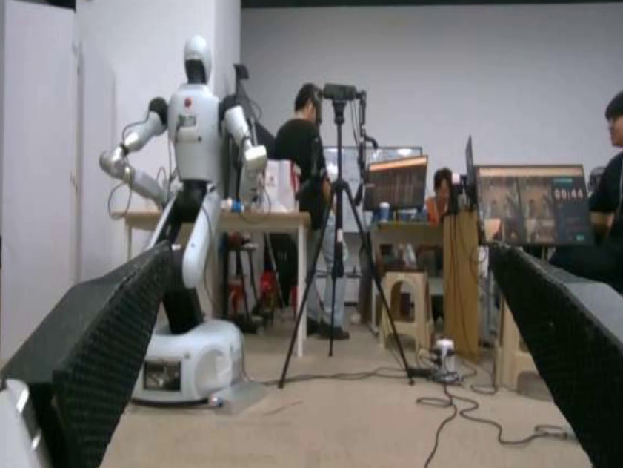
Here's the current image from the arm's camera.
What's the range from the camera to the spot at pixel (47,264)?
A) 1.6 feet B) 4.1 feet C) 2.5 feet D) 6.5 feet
D)
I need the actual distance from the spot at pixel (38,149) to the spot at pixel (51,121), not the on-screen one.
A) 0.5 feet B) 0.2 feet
A)
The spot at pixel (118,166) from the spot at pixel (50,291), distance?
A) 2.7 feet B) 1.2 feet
A)
